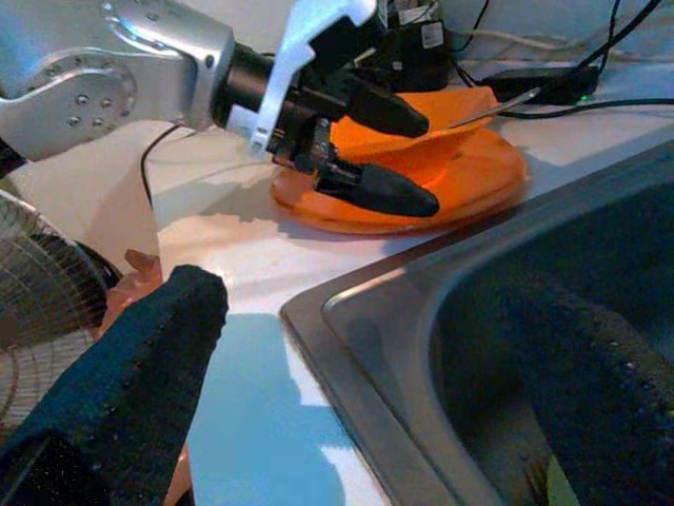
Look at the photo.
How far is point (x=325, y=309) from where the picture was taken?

The camera is 9.9 inches from point (x=325, y=309).

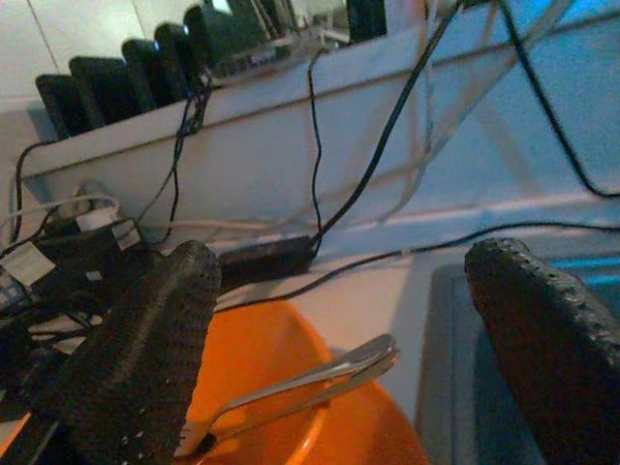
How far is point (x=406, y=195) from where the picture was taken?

The camera is 17.6 inches from point (x=406, y=195).

